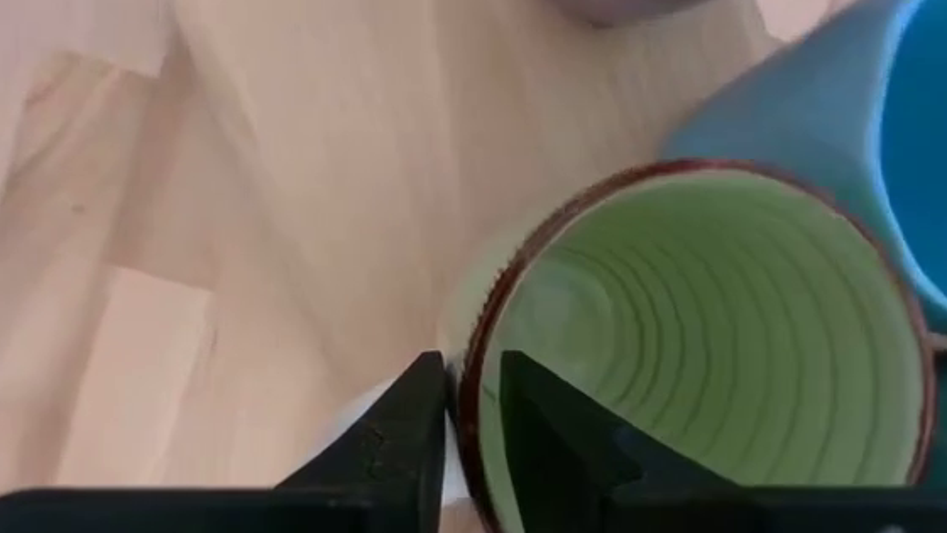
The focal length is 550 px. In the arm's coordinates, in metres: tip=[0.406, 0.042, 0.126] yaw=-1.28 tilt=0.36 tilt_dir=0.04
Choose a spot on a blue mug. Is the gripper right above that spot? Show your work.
Blue mug: pixel (848, 112)
Going straight down, the gripper lands at: (431, 326)
Offset right in the picture ≈ 0.075 m
Offset up in the picture ≈ 0.052 m
Picture right, in the arm's axes = (cos(yaw), sin(yaw)) = (cos(-1.28), sin(-1.28)) = (0.287, -0.958)
Picture up, in the arm's axes = (-sin(yaw), cos(yaw)) = (0.958, 0.287)
Move = offset right * picture right + offset up * picture up = 0.075 * (0.287, -0.958) + 0.052 * (0.958, 0.287) = (0.071, -0.057) m
Goal = tip + move = (0.406, 0.042) + (0.071, -0.057) = (0.477, -0.015) m
Distance to move = sqrt(0.071^2 + (-0.057)^2) = 0.091 m
Lined up (within 0.02 m)? 0.091 >= 0.02, so no
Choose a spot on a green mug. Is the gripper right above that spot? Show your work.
Green mug: pixel (697, 291)
Going straight down, the gripper lands at: (431, 326)
Offset right in the picture ≈ 0.063 m
Offset up in the picture ≈ 0.015 m
Picture right, in the arm's axes = (cos(yaw), sin(yaw)) = (cos(-1.28), sin(-1.28)) = (0.287, -0.958)
Picture up, in the arm's axes = (-sin(yaw), cos(yaw)) = (0.958, 0.287)
Move = offset right * picture right + offset up * picture up = 0.063 * (0.287, -0.958) + 0.015 * (0.958, 0.287) = (0.032, -0.056) m
Goal = tip + move = (0.406, 0.042) + (0.032, -0.056) = (0.438, -0.014) m
Distance to move = sqrt(0.032^2 + (-0.056)^2) = 0.064 m
Lined up (within 0.02 m)? 0.064 >= 0.02, so no
